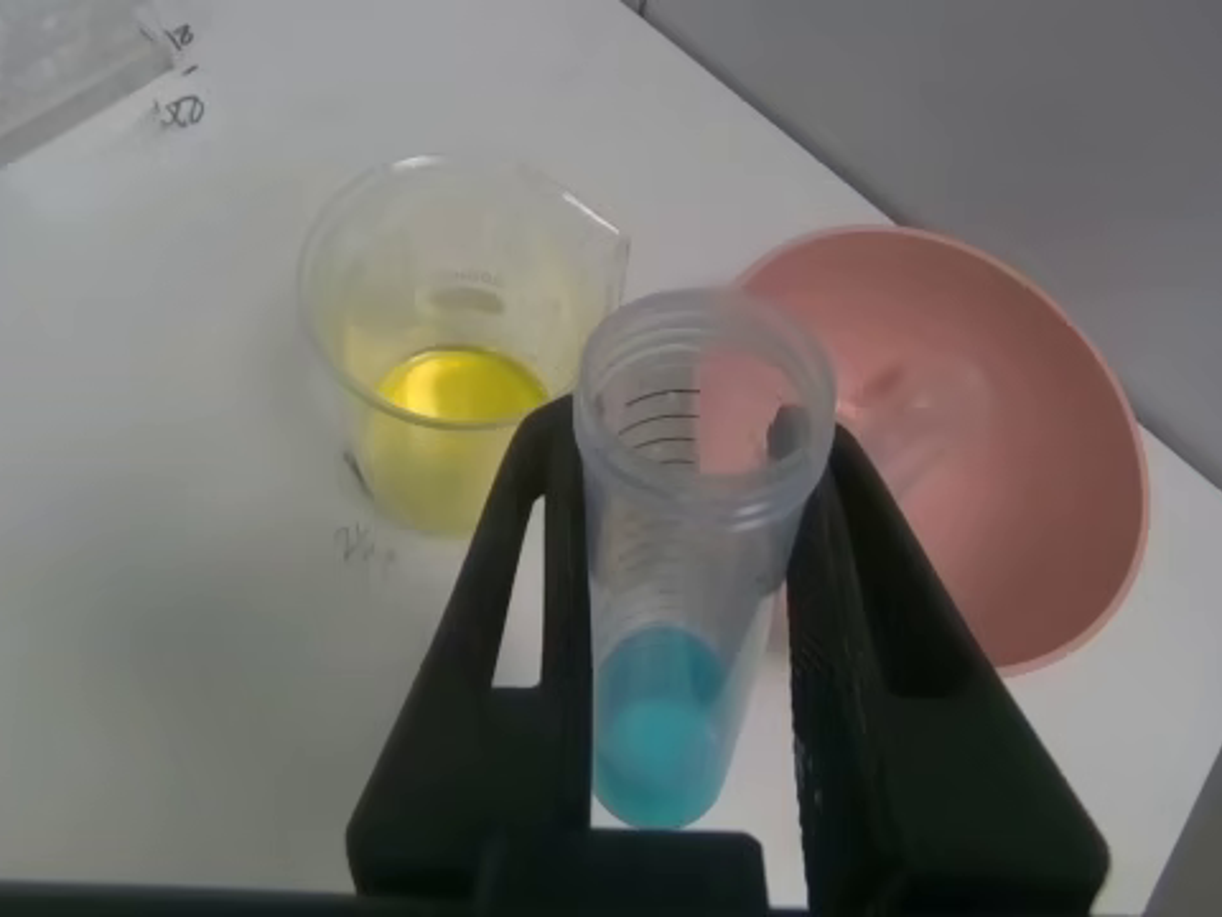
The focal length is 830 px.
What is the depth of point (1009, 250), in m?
0.350
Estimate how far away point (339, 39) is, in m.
0.358
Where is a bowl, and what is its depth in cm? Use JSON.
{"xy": [983, 406], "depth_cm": 30.4}
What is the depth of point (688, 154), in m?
0.371
